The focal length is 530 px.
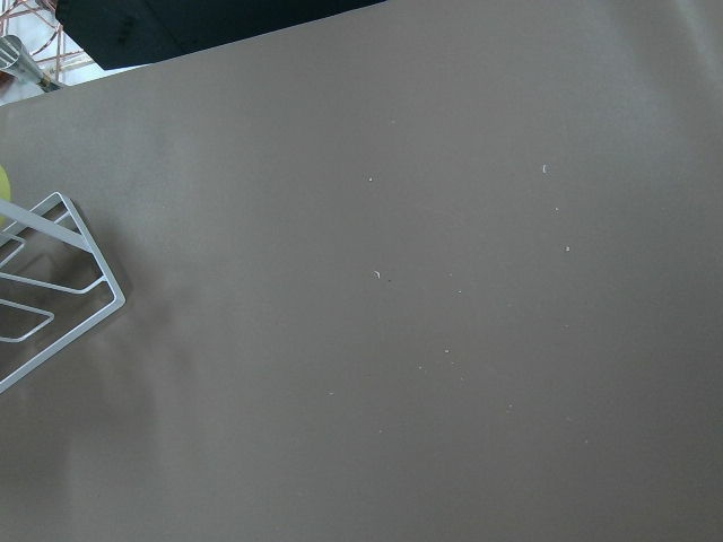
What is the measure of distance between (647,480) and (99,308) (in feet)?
1.531

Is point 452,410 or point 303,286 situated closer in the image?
point 452,410

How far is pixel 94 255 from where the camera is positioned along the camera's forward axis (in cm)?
47.4

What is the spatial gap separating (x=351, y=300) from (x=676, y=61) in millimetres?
343

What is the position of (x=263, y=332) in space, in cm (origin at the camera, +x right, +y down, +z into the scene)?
(-8.3, 5.0, 44.6)

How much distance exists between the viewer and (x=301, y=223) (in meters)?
0.464

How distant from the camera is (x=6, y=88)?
2.210ft

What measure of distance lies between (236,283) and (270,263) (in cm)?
3.5

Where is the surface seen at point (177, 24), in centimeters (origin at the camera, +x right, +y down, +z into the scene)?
(-19.2, -26.0, 54.6)

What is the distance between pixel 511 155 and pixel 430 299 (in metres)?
0.143

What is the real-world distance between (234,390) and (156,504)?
10.9cm

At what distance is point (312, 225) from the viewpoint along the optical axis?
18.19 inches

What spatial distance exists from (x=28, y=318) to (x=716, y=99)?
63.0 centimetres

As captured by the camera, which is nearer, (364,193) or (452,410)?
(452,410)

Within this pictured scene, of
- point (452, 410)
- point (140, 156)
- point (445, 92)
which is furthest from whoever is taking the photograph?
point (140, 156)

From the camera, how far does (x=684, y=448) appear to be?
1.240ft

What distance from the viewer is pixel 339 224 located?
45.8 cm

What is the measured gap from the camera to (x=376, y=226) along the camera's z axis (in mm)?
453

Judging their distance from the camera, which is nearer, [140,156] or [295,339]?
[295,339]

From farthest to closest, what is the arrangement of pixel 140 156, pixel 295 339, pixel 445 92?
pixel 140 156 > pixel 445 92 > pixel 295 339

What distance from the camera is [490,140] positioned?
1.493ft

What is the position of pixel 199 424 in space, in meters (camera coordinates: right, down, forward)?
(-0.135, 0.125, 0.436)

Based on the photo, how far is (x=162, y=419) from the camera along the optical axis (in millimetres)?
442
